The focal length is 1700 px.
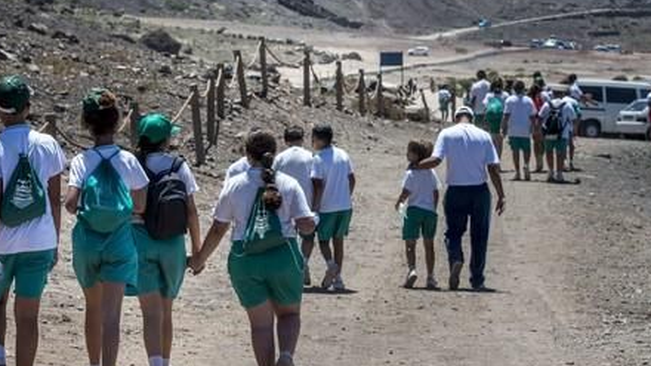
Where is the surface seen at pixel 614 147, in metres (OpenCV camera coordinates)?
(5.83, -0.72, 34.54)

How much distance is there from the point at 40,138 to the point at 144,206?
929 mm

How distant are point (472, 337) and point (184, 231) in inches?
164

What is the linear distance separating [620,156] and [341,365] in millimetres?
21229

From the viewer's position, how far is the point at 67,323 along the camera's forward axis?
13.3 meters

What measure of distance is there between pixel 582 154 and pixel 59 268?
1764 centimetres

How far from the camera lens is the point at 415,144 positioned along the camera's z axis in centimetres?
1558

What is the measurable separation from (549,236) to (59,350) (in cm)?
921

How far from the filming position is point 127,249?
934cm

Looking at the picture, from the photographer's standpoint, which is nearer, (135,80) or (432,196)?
(432,196)

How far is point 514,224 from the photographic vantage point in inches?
826

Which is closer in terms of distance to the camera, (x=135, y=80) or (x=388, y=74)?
(x=135, y=80)

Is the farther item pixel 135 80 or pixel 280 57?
pixel 280 57

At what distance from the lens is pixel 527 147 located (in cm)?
2513

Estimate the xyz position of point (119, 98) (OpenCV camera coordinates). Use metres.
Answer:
(-3.34, -1.37, 27.51)

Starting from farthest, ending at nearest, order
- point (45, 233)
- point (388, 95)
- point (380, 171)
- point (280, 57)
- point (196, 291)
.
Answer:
point (280, 57) > point (388, 95) > point (380, 171) > point (196, 291) > point (45, 233)

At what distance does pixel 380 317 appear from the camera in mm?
14180

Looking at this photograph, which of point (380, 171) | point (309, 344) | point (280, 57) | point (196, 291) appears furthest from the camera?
point (280, 57)

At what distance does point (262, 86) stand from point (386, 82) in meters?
28.6

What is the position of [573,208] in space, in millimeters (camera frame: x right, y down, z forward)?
(3294, 334, 22752)

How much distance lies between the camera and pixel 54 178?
8872 millimetres

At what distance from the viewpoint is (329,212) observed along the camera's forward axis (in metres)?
15.2

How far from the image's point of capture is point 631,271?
17.4 m
